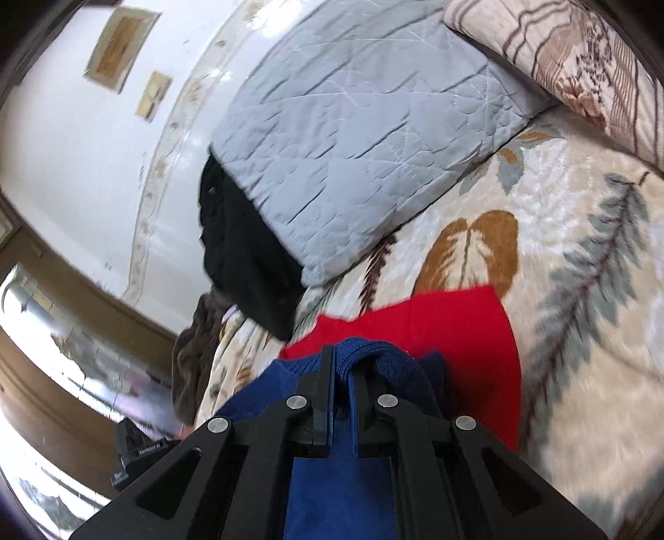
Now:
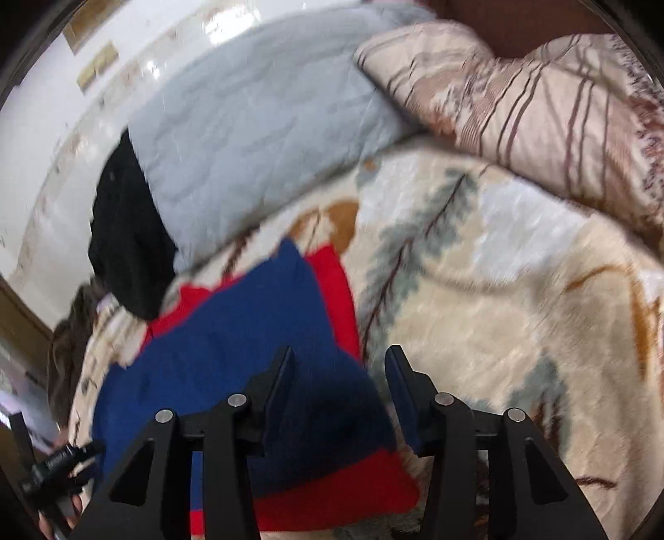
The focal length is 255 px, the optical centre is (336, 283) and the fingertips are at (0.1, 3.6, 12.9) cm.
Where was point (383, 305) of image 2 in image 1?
[552, 375]
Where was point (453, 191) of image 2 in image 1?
[620, 213]
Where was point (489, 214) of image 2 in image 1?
[662, 258]
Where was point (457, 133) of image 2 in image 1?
[605, 119]
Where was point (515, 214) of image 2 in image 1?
out of view
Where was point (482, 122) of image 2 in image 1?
[631, 109]
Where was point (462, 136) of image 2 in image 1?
[611, 124]
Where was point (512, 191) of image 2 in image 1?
out of view
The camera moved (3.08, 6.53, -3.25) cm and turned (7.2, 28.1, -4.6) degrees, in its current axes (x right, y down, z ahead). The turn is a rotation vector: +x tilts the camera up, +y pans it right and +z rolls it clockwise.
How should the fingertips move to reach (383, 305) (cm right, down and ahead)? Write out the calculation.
In image 1: (552, 375)
Lens distortion: too large to triangulate
Estimated depth ≈ 17.9 cm
Right of the camera = (x - centre x) * depth / focal length = (383 - 336) * 17.9 / 255 = 3.3 cm
Down from the camera = (y - centre y) * depth / focal length = (305 - 283) * 17.9 / 255 = 1.5 cm
Offset = (right, down, depth) - fingertips = (3.3, 1.5, 17.9) - (0.1, 3.6, 12.9) = (3.2, -2.1, 5.0) cm
Would the fingertips close on that exact spot? no
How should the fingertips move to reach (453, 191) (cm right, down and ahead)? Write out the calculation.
In image 1: (620, 213)
Lens distortion: significant, but it mostly cancels in the depth
Without the rotation = (620, 213) rotated by (-7.2, -28.1, 4.6) degrees = (428, 274)
Parallax in y = 274 - 191 = 83 px
Pixels from centre = 274 - 283 = -9 px
Depth = (focal length * move down - pixels from centre * move ahead) / parallax = (255 * 6.53 - (-9) * (-3.25)) / 83 = (1665.15 - 29.25) / 83 = 1635.9 / 83 = 19.7 cm
Right of the camera ≈ 10.2 cm
Down from the camera ≈ -8.1 cm
Offset = (right, down, depth) - fingertips = (10.2, -8.1, 19.7) - (0.1, 3.6, 12.9) = (10.1, -11.7, 6.8) cm
Would the fingertips close on that exact spot? no
